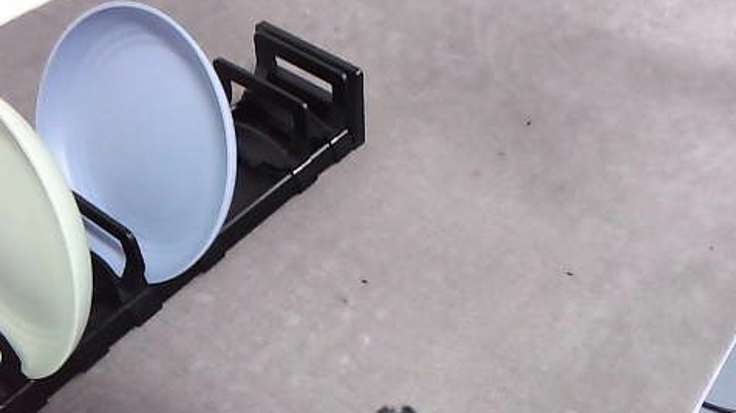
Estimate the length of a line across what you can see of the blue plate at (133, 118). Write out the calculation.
Real size ≈ 18.6 cm
Opposite edges: (65, 31), (221, 222)
Apparent size = √((221 − 65)² + (222 − 31)²) = 247 px
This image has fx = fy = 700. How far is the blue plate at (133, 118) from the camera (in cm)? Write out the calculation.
Depth = focal length × real size / apparent size = 700 × 18.6 / 247 = 52.7 cm
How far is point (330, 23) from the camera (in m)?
0.771
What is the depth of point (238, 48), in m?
0.742
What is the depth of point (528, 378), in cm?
50.6
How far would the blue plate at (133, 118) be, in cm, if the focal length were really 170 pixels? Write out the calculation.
Depth = focal length × real size / apparent size = 170 × 18.6 / 247 = 12.8 cm
